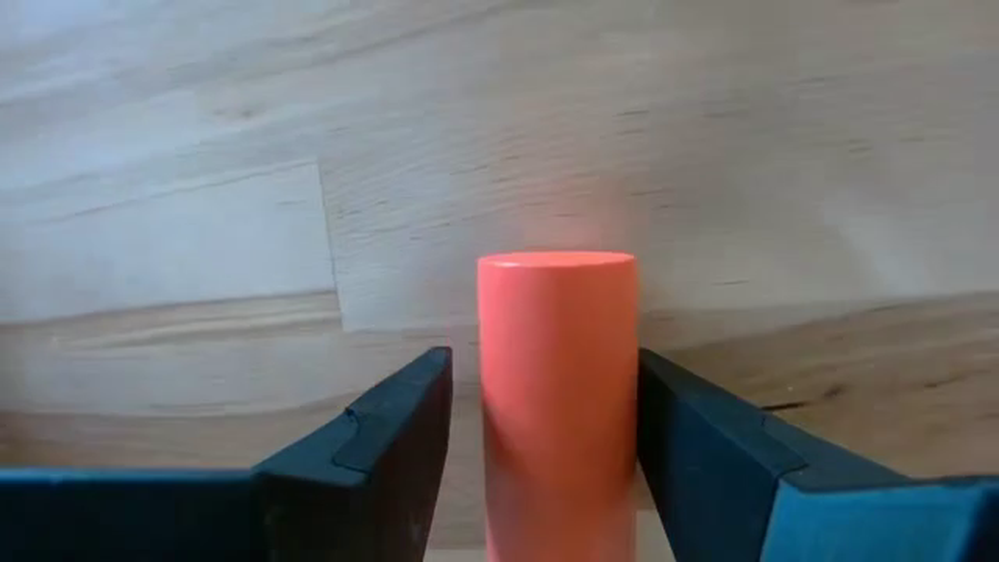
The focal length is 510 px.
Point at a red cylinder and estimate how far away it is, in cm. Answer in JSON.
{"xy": [556, 295], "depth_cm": 7.7}
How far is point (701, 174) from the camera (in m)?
0.09
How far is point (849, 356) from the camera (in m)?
0.09
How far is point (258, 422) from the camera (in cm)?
12.9
